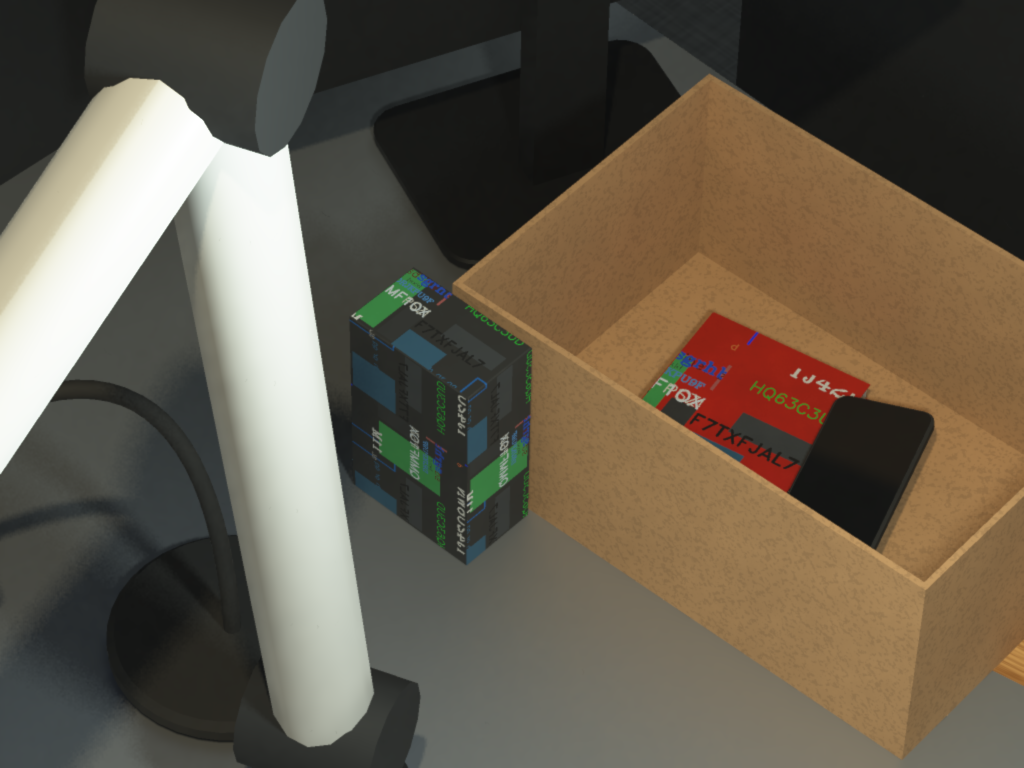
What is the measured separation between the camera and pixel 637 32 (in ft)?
9.993

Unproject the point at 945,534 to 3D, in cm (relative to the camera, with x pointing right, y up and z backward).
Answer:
(28.6, -9.9, -272.3)

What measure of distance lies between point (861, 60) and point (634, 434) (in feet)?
3.232

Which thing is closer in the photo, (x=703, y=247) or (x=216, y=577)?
(x=216, y=577)

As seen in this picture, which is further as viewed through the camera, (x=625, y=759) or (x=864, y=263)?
(x=864, y=263)

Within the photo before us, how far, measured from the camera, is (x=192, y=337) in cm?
283.6

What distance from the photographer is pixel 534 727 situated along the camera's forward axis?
2.615 metres

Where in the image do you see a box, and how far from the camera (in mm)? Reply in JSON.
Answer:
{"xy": [440, 415], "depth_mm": 2616}

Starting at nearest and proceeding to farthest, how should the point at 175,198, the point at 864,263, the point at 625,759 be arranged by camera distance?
the point at 175,198 → the point at 625,759 → the point at 864,263

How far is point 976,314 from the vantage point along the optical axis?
2.717 m

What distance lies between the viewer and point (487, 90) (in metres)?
2.988

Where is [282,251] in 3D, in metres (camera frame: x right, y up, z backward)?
(-0.113, 0.066, -2.038)

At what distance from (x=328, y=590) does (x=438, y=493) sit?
37.8 centimetres

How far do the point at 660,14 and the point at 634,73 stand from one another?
961 mm

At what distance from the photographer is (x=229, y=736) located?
2596mm

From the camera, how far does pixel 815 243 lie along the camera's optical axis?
2.793 m

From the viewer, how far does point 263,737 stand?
8.053 feet

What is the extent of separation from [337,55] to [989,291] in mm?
468
